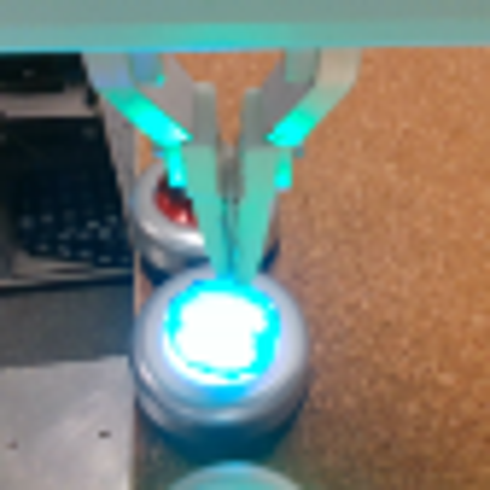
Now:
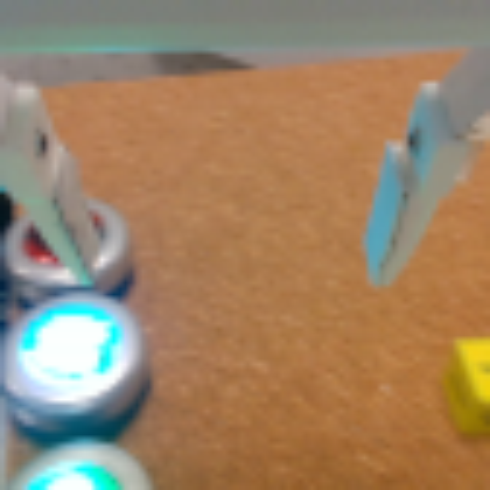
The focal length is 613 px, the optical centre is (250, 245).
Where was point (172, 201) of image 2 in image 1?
[318, 157]
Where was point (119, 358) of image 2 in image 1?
[280, 353]
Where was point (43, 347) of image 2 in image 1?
[189, 331]
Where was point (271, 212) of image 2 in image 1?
[444, 179]
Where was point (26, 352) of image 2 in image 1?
[168, 336]
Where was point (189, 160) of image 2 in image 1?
[338, 109]
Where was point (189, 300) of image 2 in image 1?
[346, 282]
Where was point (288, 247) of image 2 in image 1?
[470, 224]
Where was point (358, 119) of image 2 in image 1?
out of view
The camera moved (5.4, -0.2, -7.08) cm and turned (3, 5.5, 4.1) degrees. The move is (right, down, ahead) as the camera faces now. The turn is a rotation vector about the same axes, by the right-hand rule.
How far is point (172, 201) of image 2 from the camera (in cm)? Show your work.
Match in image 1: (318, 157)
Lens distortion: small
With the camera's turn undone = (318, 157) rotated by (-3, -5.5, -4.1) degrees = (253, 187)
Shift in x = 253 - 172 = 81 px
Pixels from centre = 253 - 250 = 3 px
Depth = (focal length * move right - pixels from centre * move ahead) / shift = (613 * 5.4 - 3 * (-7.08)) / 81 = (3310.2 - (-21.24)) / 81 = 3331.44 / 81 = 41.1 cm
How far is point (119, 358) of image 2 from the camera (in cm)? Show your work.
Match in image 1: (280, 353)
Lens distortion: small
With the camera's turn undone = (280, 353) rotated by (-3, -5.5, -4.1) degrees = (230, 386)
Shift in x = 230 - 119 = 111 px
Pixels from centre = 230 - 250 = -20 px
Depth = (focal length * move right - pixels from centre * move ahead) / shift = (613 * 5.4 - (-20) * (-7.08)) / 111 = (3310.2 - 141.6) / 111 = 3168.6 / 111 = 28.5 cm
